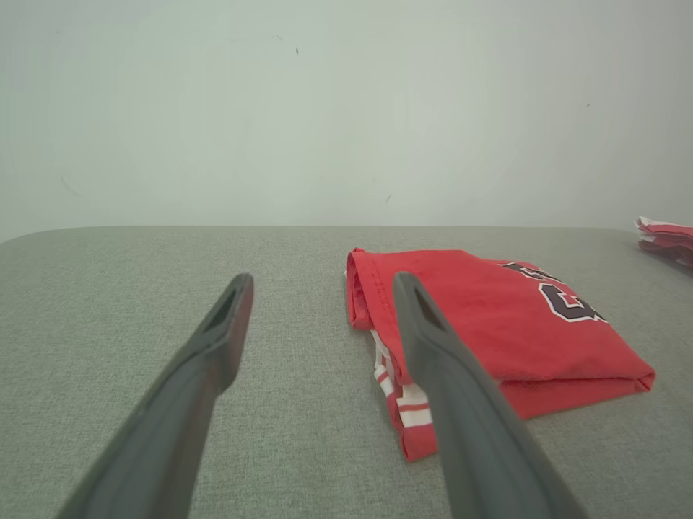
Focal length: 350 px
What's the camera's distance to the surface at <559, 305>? ~29.6 cm
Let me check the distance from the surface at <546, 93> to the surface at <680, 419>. ~62.1 cm
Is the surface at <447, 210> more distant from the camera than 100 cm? no
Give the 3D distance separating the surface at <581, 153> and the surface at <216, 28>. ~73.2 cm
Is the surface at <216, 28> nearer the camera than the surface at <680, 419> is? no
